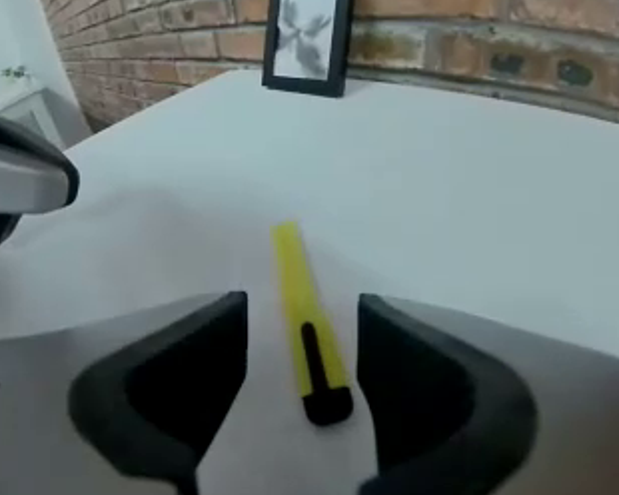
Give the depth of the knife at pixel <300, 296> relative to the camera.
about 14.5 cm
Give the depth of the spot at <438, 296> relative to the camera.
about 13.5 cm
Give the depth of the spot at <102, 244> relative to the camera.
about 18.9 cm
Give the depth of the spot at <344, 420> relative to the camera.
about 11.1 cm
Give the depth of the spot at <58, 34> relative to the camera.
about 93.0 cm
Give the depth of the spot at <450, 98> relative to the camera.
about 25.0 cm
